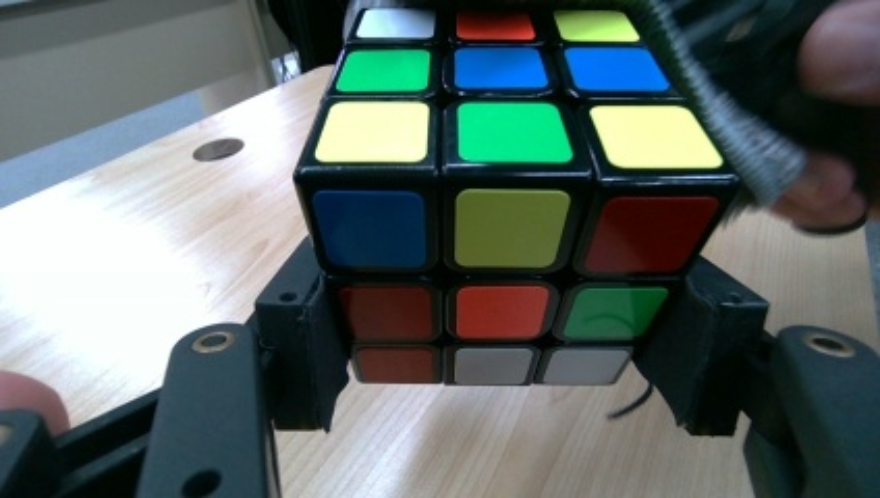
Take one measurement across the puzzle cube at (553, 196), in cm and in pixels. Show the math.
Physical size ≈ 6.4 cm
Edge pixels: (299, 196), (731, 196)
Apparent size = 731 − 299 = 432 px
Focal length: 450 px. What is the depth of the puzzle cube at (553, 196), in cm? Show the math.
Distance from the camera = focal length × physical size ÷ apparent size = 450 × 6.4 ÷ 432 = 6.7 cm
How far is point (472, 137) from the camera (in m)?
0.070
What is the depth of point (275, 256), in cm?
30.9
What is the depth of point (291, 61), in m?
1.869
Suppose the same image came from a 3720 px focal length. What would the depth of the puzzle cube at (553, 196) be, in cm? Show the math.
Distance from the camera = focal length × physical size ÷ apparent size = 3720 × 6.4 ÷ 432 = 55.1 cm
